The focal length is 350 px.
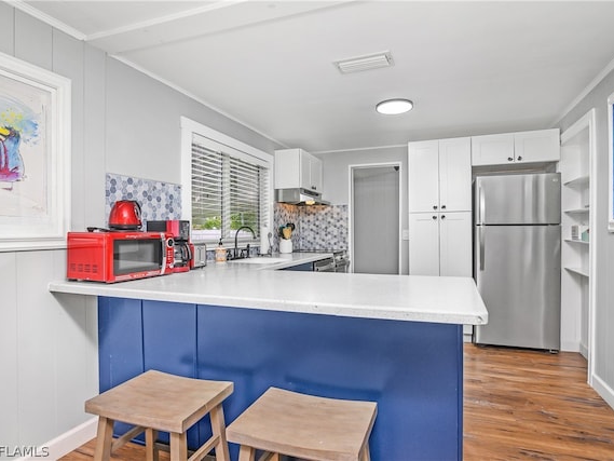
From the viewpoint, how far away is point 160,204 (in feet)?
8.20

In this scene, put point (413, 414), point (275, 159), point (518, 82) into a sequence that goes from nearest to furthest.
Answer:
point (413, 414)
point (518, 82)
point (275, 159)

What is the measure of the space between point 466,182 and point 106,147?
10.8 feet

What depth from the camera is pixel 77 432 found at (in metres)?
1.95

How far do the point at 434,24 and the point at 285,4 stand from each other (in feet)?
2.58

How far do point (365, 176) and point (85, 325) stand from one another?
12.2 ft

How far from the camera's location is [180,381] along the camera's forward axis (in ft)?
4.92

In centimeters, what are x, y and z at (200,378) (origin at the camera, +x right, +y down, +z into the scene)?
(-53, 73, 175)

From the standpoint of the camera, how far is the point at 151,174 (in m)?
2.44

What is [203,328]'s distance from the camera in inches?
68.1

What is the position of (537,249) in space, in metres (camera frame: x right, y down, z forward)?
(2.24, 0.19, 3.33)

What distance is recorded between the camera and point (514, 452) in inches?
71.5

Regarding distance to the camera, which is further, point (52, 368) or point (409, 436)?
point (52, 368)

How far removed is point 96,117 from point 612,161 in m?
3.21

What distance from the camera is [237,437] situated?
3.64 ft

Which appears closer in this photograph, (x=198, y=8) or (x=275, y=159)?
(x=198, y=8)

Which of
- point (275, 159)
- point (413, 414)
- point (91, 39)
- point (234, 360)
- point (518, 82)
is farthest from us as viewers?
point (275, 159)

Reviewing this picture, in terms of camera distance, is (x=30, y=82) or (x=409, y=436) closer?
(x=409, y=436)

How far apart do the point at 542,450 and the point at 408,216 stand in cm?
276

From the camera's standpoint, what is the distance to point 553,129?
3.49 m

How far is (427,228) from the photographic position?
3846 millimetres

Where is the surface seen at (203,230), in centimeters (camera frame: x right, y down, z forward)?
(-88, 0, 303)

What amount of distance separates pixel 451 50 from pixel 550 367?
2.71m
